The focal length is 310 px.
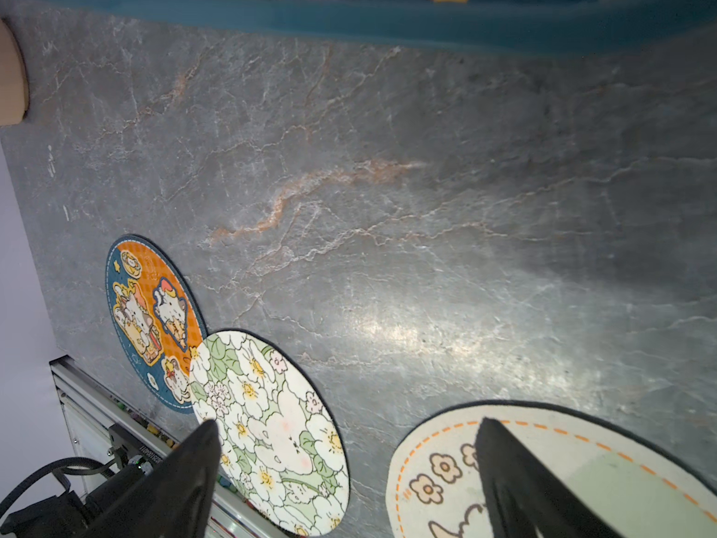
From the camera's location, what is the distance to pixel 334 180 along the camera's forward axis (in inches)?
6.68

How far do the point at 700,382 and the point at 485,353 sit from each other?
73 mm

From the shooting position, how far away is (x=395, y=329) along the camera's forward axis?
17.5 centimetres

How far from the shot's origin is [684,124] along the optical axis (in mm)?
106

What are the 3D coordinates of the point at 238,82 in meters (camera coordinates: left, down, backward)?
(0.073, -0.105, -0.183)

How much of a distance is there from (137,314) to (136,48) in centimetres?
22.6

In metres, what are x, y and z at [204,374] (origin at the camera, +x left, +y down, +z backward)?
(0.139, 0.088, -0.274)

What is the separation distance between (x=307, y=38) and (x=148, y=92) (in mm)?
146

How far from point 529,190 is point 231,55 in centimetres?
17.8

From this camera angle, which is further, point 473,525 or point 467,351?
point 473,525

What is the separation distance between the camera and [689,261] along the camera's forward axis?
11.5 cm

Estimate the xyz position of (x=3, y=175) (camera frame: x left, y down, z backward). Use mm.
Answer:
(496, -122, -408)

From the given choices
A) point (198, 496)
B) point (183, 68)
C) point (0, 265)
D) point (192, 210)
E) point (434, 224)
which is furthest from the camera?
point (0, 265)

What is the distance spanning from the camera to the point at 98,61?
0.24m

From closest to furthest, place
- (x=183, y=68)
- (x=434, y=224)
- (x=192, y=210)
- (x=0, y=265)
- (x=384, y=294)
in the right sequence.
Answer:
1. (x=434, y=224)
2. (x=384, y=294)
3. (x=183, y=68)
4. (x=192, y=210)
5. (x=0, y=265)

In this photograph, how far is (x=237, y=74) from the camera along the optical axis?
182mm

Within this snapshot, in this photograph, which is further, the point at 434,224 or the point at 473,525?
the point at 473,525

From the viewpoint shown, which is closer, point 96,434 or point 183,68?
point 183,68

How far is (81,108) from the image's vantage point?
0.880ft

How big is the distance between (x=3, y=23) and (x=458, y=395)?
20.58 inches

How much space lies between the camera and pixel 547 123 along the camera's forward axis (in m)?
0.12

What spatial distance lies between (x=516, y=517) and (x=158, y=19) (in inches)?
11.90

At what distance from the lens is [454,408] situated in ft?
0.56
